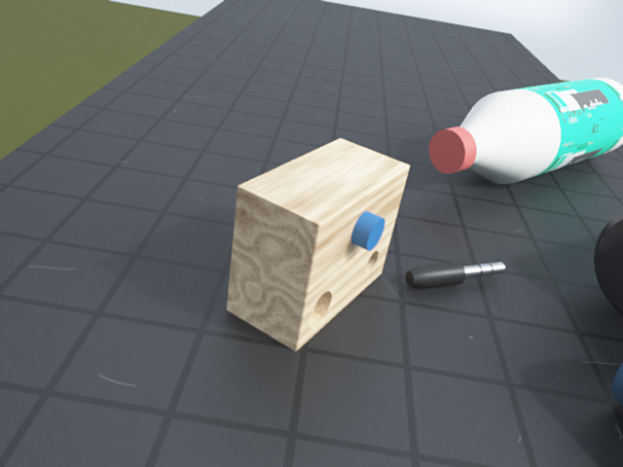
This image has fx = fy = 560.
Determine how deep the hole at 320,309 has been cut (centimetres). 0.6
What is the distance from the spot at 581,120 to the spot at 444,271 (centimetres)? 21.3
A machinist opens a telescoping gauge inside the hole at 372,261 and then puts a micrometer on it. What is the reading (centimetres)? 1.3
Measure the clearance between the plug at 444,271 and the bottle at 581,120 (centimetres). 8.2
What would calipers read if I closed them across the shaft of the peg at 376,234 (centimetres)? 1.6
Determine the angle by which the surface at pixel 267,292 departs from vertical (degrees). 0
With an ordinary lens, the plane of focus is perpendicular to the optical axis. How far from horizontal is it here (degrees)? 59
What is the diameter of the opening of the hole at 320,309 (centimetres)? 1.8
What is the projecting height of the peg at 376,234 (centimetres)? 0.8
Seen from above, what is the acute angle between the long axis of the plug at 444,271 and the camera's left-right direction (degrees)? 21
